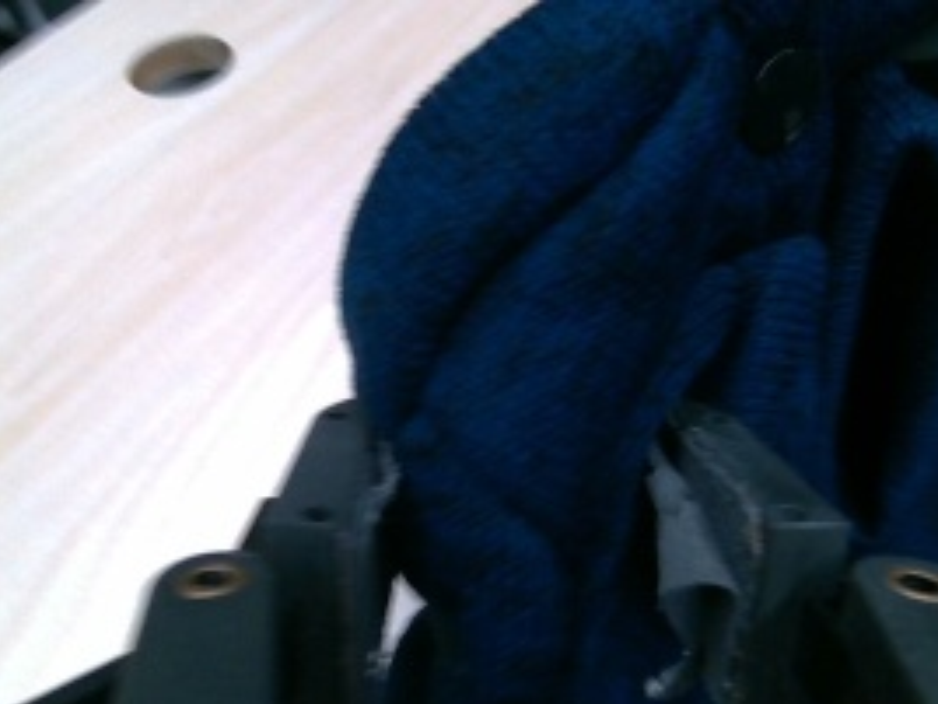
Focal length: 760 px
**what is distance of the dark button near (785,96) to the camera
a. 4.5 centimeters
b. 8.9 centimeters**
b.

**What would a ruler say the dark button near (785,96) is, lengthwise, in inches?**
0.5 inches

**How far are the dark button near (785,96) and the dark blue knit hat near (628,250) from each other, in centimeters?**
3.0 centimeters

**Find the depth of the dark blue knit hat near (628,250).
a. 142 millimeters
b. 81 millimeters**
b.

